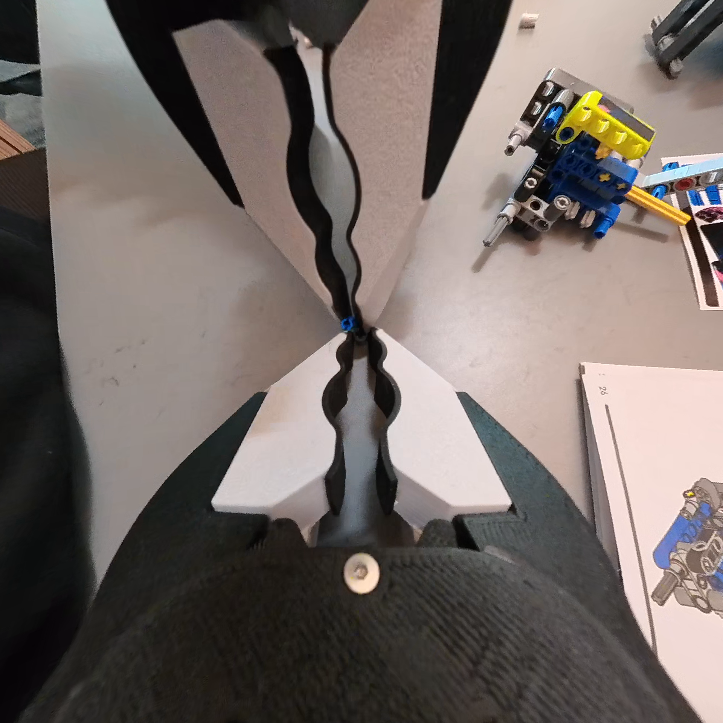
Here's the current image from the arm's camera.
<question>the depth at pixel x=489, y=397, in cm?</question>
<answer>Around 13.8 cm.</answer>
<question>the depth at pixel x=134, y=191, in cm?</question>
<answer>Around 21.0 cm.</answer>
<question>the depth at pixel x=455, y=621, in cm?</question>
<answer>Around 4.4 cm.</answer>
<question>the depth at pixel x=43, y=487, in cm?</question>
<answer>Around 14.3 cm.</answer>
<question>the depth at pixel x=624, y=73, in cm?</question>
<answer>Around 17.3 cm.</answer>
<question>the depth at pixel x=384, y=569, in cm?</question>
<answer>Around 5.0 cm.</answer>
